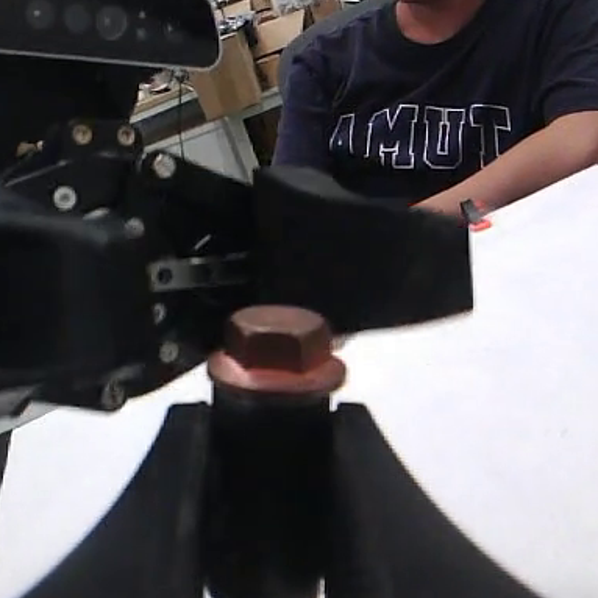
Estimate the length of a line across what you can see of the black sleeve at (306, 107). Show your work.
Physical size ≈ 6.9 cm
Opposite edges: (283, 105), (330, 110)
Size in pixels = √((330 - 283)² + (110 - 105)²) = 47 px
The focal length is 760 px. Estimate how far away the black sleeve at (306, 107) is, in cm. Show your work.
Distance from the camera = focal length × physical size / size in pixels = 760 × 6.9 / 47 = 111.6 cm
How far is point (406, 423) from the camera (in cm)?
48.2
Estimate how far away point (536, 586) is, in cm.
34.3
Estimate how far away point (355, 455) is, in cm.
10.0
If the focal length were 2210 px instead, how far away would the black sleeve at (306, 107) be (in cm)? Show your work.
Distance from the camera = focal length × physical size / size in pixels = 2210 × 6.9 / 47 = 324.4 cm
